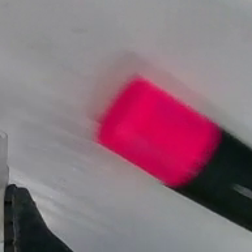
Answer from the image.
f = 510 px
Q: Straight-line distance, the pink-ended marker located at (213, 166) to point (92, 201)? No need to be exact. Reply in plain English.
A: The estimated distance from point (92, 201) to the pink-ended marker located at (213, 166) is 4 centimetres.
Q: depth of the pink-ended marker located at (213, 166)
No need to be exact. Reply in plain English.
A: The camera is separated from the pink-ended marker located at (213, 166) by 18 centimetres.
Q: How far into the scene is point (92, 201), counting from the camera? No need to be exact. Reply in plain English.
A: Point (92, 201) has a depth from the camera of 19 centimetres.
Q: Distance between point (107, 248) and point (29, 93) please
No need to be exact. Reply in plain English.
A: The segment joining point (107, 248) and point (29, 93) has a length of 7 centimetres.
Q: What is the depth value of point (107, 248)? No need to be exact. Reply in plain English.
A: Looking through the camera, point (107, 248) is about 20 centimetres away.
